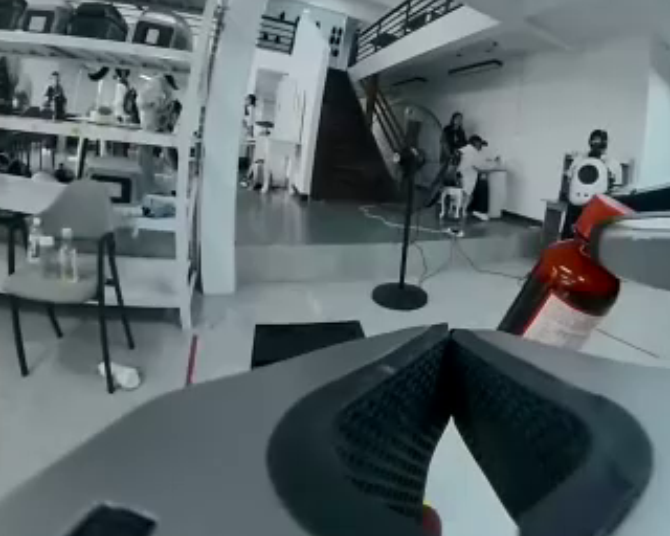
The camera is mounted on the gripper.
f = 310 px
Along the viewing direction, how far away is pixel <666, 155>? Measure in m.
=> 2.28m
Tell me if pixel <480, 65> is farther away than the bottle at <566, 283>. Answer yes or no.
=> Yes
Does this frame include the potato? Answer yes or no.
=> No
